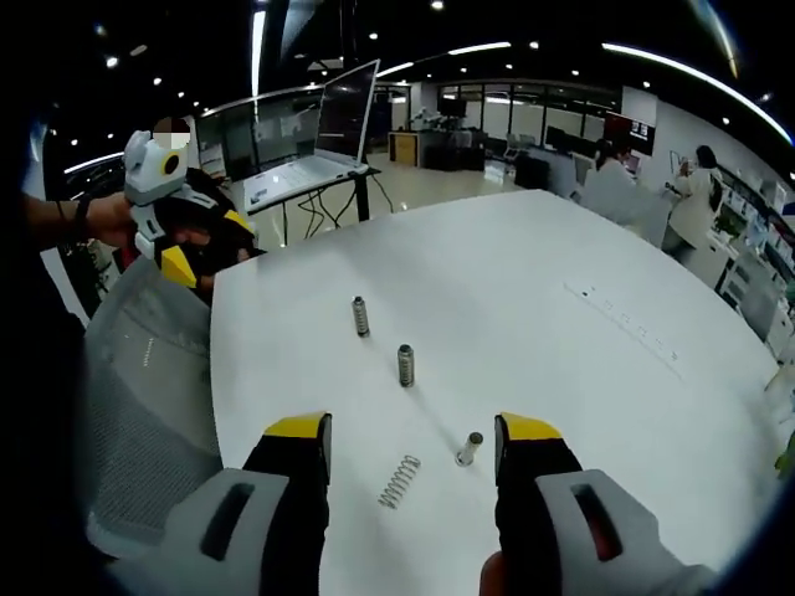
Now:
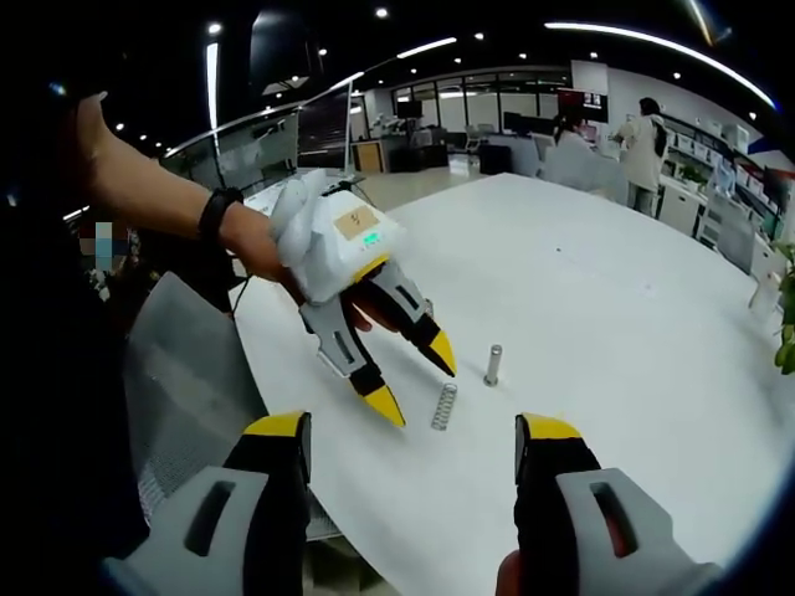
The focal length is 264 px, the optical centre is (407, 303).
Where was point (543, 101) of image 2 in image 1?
[589, 122]
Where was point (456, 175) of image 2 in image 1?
[489, 182]
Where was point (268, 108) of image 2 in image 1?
[313, 84]
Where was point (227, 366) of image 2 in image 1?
[191, 361]
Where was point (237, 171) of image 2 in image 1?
[273, 142]
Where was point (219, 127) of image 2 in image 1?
[260, 95]
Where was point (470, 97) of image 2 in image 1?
[516, 106]
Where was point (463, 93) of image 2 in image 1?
[510, 101]
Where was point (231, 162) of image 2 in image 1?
[268, 131]
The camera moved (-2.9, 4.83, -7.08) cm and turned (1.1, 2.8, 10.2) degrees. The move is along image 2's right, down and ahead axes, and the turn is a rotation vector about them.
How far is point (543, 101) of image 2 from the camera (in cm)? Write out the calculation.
In image 1: (589, 122)
Lens distortion: too large to triangulate
Depth ~ 398.1 cm
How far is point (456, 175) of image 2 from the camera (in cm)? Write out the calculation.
In image 1: (489, 182)
Lens distortion: too large to triangulate
Depth ~ 410.1 cm
